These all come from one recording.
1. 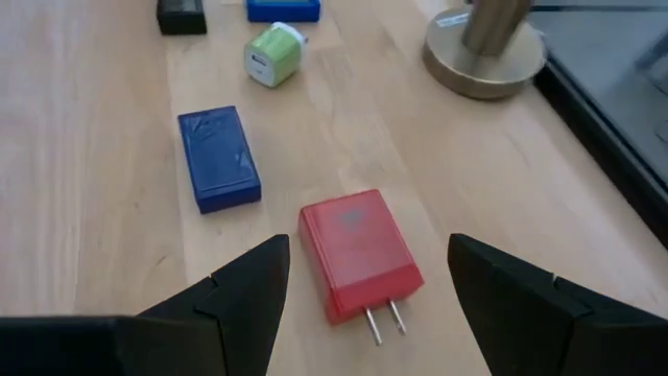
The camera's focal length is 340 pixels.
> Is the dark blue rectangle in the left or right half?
left
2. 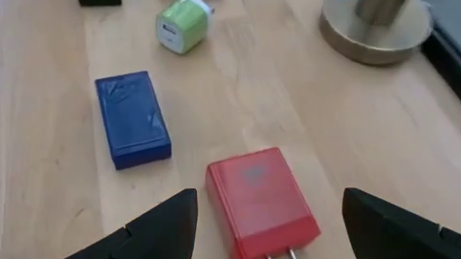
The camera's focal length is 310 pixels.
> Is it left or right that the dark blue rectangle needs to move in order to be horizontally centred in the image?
right
